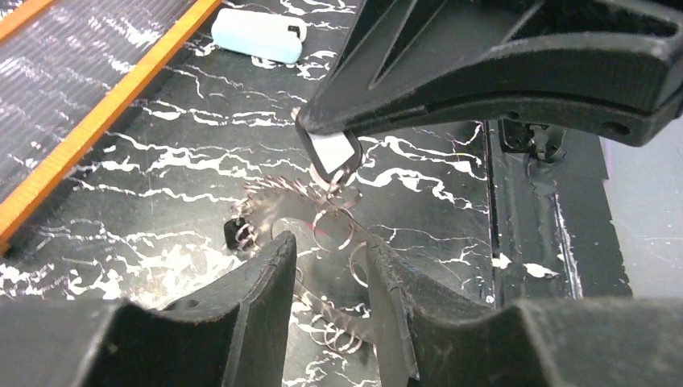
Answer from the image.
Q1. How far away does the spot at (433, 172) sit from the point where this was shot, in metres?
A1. The spot at (433, 172) sits about 0.355 metres away.

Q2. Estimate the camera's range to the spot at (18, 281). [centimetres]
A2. Roughly 27.4 centimetres from the viewpoint.

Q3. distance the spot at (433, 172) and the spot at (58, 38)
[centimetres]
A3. The distance is about 45.2 centimetres.

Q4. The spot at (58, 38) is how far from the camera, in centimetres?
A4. 39.9 centimetres or so.

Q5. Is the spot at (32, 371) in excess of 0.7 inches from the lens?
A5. Yes

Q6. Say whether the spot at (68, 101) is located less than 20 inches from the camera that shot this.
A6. Yes

